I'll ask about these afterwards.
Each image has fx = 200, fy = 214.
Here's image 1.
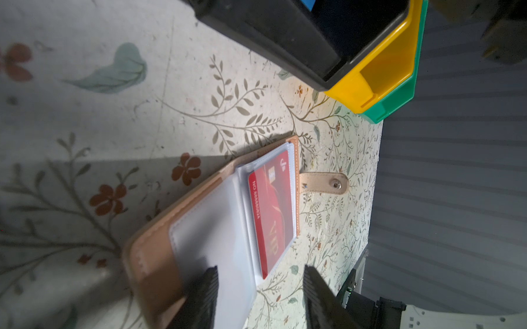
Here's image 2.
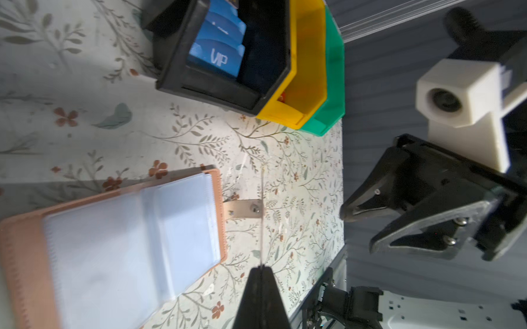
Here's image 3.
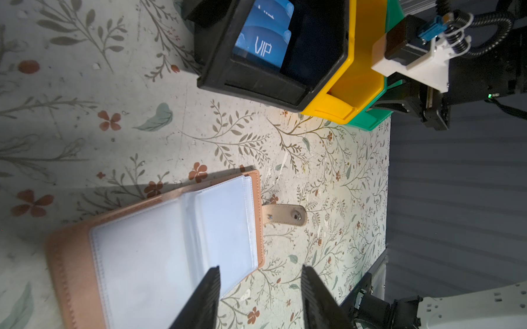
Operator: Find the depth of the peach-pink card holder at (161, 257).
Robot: 5.6 inches
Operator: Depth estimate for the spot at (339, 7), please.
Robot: 6.9 inches
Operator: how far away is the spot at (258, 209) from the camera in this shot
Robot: 8.2 inches
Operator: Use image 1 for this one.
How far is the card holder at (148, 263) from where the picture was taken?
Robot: 3.0 inches
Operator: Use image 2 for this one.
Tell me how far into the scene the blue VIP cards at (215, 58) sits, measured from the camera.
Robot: 8.0 inches
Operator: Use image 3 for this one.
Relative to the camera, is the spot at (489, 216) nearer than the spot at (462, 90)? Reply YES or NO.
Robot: NO
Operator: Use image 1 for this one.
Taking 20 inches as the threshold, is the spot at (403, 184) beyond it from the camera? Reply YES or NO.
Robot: YES
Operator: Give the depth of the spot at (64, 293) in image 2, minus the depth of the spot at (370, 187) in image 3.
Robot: -15.0 inches
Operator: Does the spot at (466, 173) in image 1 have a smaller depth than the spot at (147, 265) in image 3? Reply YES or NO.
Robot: NO
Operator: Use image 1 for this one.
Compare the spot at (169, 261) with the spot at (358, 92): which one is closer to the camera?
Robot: The spot at (169, 261)
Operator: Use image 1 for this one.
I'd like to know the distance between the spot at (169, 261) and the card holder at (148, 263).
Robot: 0.4 inches
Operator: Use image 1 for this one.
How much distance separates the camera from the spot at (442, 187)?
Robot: 22.1 inches
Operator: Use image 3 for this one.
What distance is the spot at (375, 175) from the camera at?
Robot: 20.7 inches
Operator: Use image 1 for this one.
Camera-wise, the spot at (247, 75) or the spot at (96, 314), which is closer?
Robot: The spot at (96, 314)
